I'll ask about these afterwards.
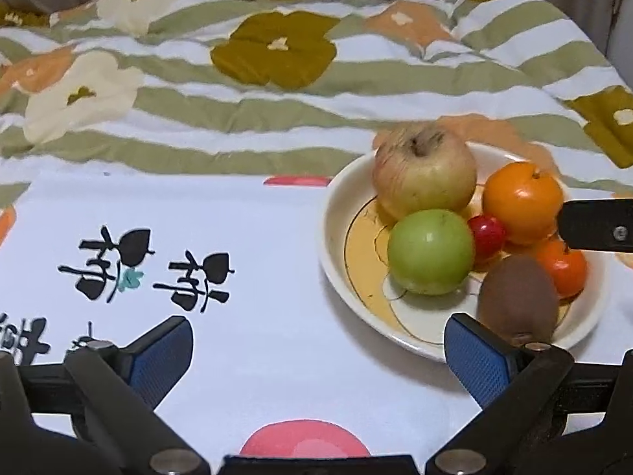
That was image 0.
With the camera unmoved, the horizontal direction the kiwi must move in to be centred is left.
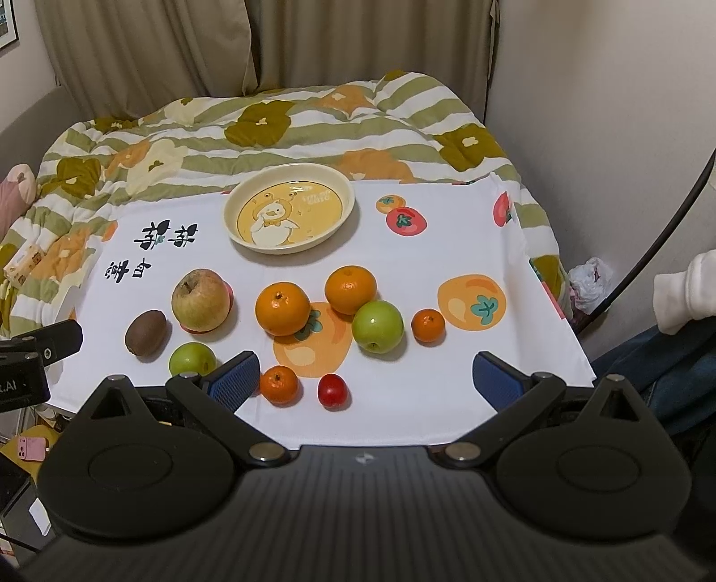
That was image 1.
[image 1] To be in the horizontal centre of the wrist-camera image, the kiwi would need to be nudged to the right.
